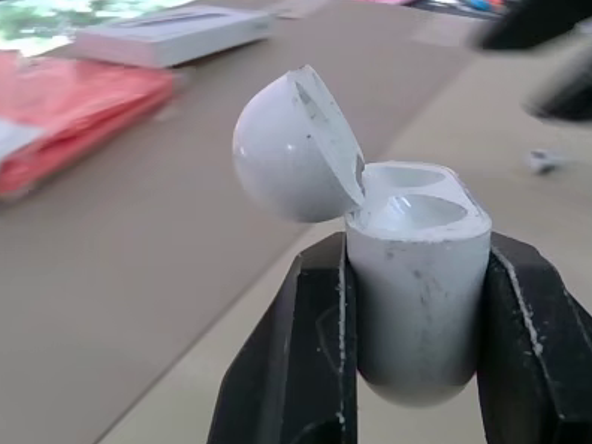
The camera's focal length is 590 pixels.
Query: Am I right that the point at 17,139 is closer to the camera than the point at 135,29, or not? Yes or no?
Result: Yes.
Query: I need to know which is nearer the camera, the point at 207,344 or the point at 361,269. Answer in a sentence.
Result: In the depth comparison of the point at 207,344 and the point at 361,269, the closer one is the point at 361,269.
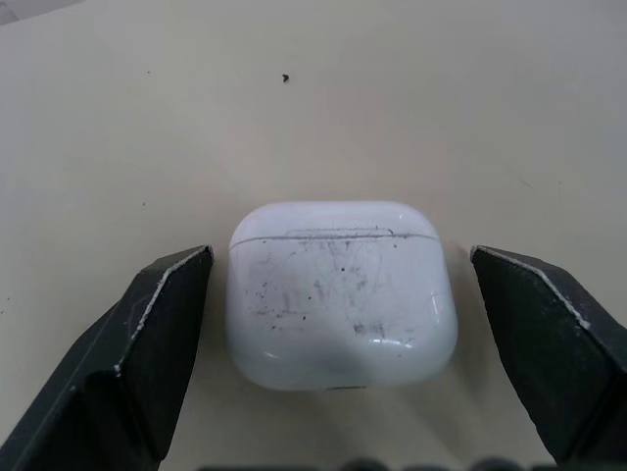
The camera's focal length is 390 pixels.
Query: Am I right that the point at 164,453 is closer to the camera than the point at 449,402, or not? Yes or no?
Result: Yes.
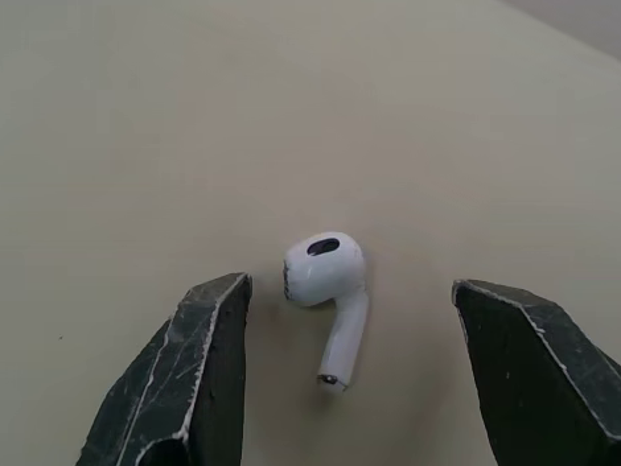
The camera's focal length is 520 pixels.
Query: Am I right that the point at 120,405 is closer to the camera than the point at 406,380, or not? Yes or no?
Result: Yes.
